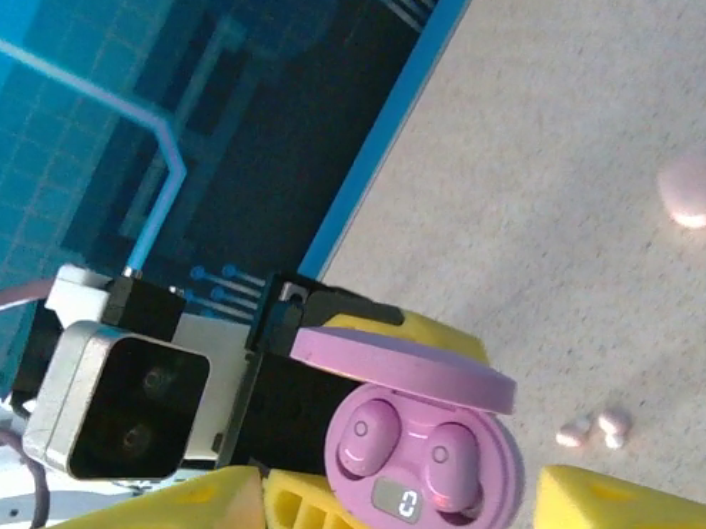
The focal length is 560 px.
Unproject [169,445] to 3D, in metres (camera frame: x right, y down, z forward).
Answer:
(-0.057, 0.056, 0.174)

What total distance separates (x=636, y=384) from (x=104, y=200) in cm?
61.6

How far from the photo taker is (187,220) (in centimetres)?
75.2

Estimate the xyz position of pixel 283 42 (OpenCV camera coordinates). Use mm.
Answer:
(-88, -284, 731)

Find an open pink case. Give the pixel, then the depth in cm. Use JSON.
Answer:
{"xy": [424, 479], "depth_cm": 14.1}

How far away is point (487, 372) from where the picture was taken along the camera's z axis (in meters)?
0.119

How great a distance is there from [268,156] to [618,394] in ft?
1.778

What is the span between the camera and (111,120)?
67.2 centimetres

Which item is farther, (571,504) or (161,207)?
(161,207)

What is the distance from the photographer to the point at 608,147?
487mm

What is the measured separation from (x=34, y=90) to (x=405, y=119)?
1.431 ft

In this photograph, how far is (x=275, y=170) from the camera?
785mm

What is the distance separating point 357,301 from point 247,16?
2.032ft

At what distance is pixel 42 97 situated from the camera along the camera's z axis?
2.080 feet

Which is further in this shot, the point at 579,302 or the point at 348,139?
the point at 348,139

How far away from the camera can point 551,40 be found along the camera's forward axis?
23.14 inches

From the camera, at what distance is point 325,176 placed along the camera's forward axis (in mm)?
822

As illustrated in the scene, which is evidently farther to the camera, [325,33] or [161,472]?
[325,33]
